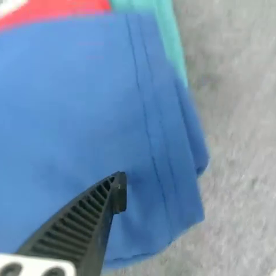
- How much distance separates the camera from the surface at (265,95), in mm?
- The surface at (265,95) sits about 217 mm away.
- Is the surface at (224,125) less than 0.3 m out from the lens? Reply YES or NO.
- YES.
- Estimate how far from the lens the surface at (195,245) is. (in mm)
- About 215 mm.
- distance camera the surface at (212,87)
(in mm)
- Roughly 219 mm from the viewpoint.
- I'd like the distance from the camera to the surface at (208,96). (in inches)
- Maybe 8.6 in.
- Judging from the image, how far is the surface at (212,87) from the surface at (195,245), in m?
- Roughly 0.131 m in a straight line.
